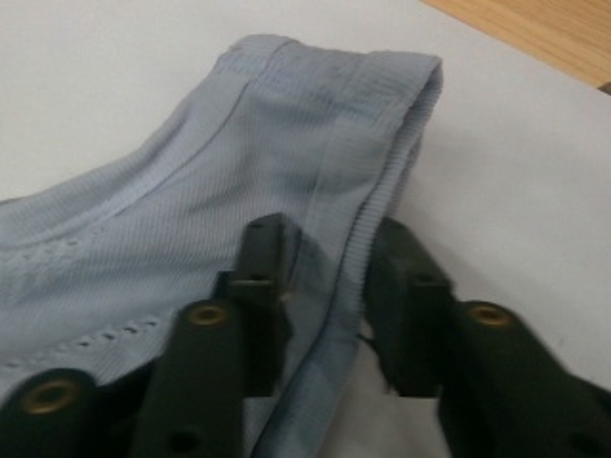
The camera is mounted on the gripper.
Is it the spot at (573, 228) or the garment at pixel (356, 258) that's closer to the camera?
the garment at pixel (356, 258)

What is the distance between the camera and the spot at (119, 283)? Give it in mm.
101 millimetres

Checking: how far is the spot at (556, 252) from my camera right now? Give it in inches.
5.2 inches

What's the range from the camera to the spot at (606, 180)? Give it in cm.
14.1 centimetres

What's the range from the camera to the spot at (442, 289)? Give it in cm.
7.4 centimetres

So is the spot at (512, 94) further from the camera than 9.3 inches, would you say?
no

